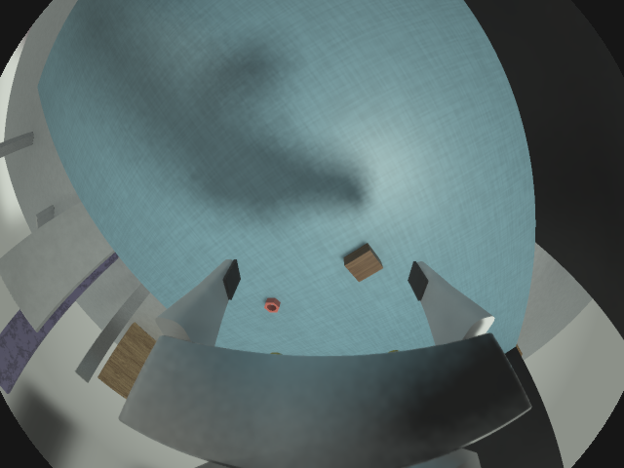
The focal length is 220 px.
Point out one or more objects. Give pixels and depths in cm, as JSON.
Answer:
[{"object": "block", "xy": [363, 262], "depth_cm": 19.3}, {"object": "nut", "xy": [270, 307], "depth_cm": 24.1}]

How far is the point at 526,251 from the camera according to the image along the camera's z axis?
190mm

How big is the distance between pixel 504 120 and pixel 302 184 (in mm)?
207

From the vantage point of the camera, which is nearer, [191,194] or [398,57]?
[398,57]

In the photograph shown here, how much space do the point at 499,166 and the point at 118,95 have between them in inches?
15.74

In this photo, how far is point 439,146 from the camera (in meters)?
0.151

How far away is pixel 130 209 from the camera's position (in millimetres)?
195

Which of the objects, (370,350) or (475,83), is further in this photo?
(370,350)

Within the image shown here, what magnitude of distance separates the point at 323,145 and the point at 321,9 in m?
0.119

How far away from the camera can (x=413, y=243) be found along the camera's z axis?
0.195m

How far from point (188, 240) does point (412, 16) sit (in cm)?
30.3

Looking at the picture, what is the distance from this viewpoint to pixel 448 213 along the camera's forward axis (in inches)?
7.00

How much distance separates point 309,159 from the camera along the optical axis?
165 millimetres

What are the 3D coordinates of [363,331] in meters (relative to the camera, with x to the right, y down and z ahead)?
(0.067, 0.127, 0.260)

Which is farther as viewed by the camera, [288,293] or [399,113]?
[288,293]

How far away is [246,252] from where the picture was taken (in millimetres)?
211

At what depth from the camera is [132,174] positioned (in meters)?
0.174

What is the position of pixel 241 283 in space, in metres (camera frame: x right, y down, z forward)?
(-0.079, 0.055, 0.231)
